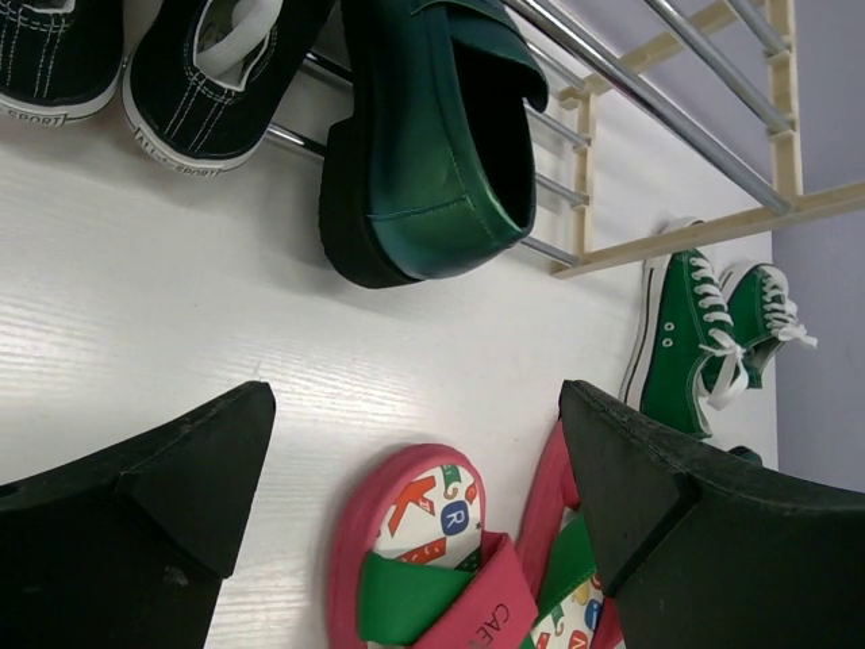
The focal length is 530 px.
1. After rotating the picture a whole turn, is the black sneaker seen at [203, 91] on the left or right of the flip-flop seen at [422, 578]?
left
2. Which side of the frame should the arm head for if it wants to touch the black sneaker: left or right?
left
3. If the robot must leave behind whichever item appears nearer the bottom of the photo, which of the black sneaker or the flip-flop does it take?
the black sneaker
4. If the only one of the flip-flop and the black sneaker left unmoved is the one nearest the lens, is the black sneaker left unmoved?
yes
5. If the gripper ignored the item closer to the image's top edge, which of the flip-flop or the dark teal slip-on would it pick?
the flip-flop
